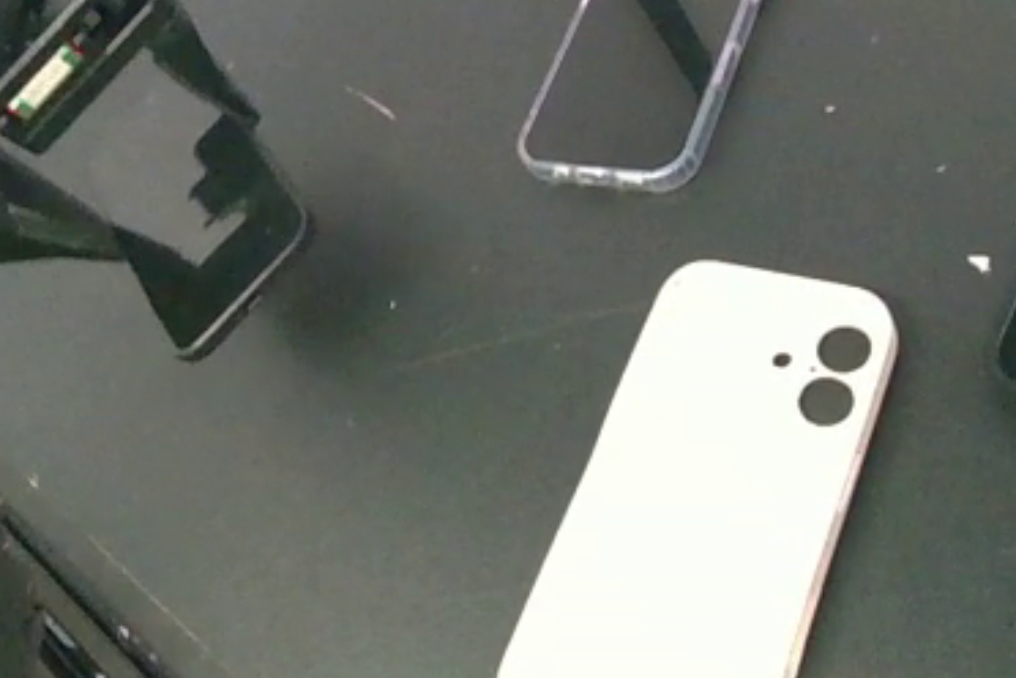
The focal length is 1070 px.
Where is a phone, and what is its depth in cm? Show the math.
Pixel: (654, 657)
Edge pixels: (577, 487), (825, 574)
Size in the image = sqrt((825 - 577)^2 + (574 - 487)^2) = 263 px
Physical size ≈ 7.7 cm
Distance from the camera = focal length * physical size / size in the image = 1070 * 7.7 / 263 = 31.3 cm
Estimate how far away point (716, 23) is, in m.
0.407
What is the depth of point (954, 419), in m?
0.293
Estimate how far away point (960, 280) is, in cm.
31.5
